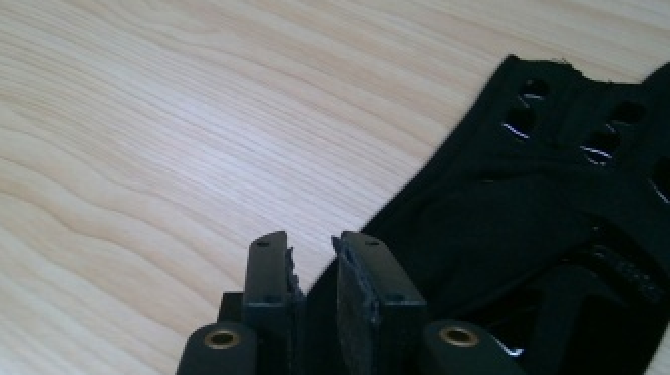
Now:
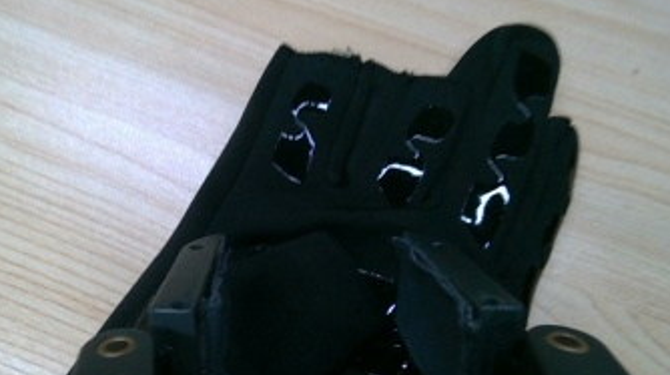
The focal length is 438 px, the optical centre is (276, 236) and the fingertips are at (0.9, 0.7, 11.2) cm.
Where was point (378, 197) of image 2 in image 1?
[583, 157]
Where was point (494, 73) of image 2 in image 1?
out of view
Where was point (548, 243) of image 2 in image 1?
out of view
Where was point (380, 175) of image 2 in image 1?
[584, 143]
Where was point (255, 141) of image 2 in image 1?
[488, 115]
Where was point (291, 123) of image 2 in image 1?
[518, 103]
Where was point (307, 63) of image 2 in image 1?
[530, 67]
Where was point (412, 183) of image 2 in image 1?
[610, 151]
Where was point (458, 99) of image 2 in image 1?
[649, 99]
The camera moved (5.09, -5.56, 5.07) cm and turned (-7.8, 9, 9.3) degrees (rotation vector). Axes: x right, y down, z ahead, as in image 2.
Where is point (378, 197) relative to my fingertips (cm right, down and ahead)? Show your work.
Match in image 1: (583, 157)
Lens distortion: small
Without the rotation = (583, 157) rotated by (7.8, -9, -9.3) degrees = (480, 62)
Parallax in y = 62 - 197 = -135 px
Pixels from centre = 62 - 236 = -174 px
Depth = (focal length × move down - pixels from centre × move ahead) / parallax = (438 × (-5.56) - (-174) × 5.07) / (-135) = (-2435.28 - (-882.18)) / (-135) = -1553.1 / (-135) = 11.5 cm
Right of the camera = (x - centre x) × depth / focal length = (378 - 276) × 11.5 / 438 = 2.7 cm
Down from the camera = (y - centre y) × depth / focal length = (197 - 236) × 11.5 / 438 = -1.0 cm
From the fingertips = (right, down, depth) - fingertips = (2.7, -1.0, 11.5) - (0.9, 0.7, 11.2) = (1.8, -1.7, 0.3) cm
Would the fingertips close on that exact spot? maybe
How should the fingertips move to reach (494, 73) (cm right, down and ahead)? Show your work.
Match in image 1: out of view, so can't triangulate
Depth ≈ 14.4 cm
Right of the camera = (x - centre x) × depth / focal length = (494 - 276) × 14.4 / 438 = 7.2 cm
Down from the camera = (y - centre y) × depth / focal length = (73 - 236) × 14.4 / 438 = -5.4 cm
From the fingertips = (right, down, depth) - fingertips = (7.2, -5.4, 14.4) - (0.9, 0.7, 11.2) = (6.3, -6.1, 3.2) cm
Would the fingertips close on that exact spot? no
